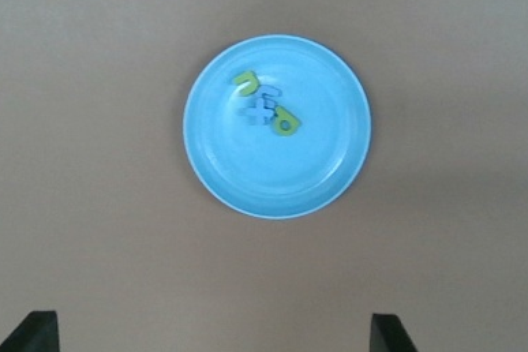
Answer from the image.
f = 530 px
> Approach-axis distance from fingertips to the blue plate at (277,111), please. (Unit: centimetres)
Still 42.0cm.
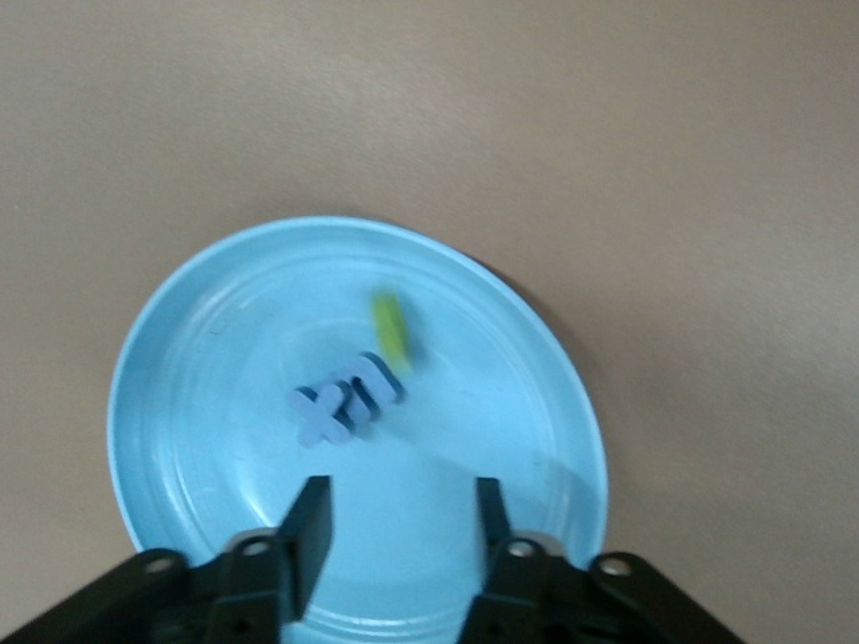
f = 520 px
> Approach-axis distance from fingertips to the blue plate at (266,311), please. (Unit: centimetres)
Still 5.1cm.
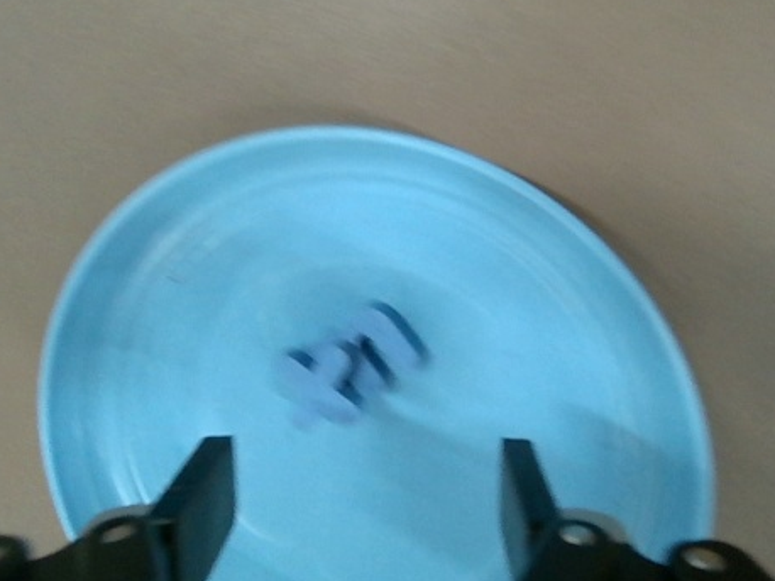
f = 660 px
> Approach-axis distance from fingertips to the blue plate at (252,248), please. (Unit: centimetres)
Still 3.9cm.
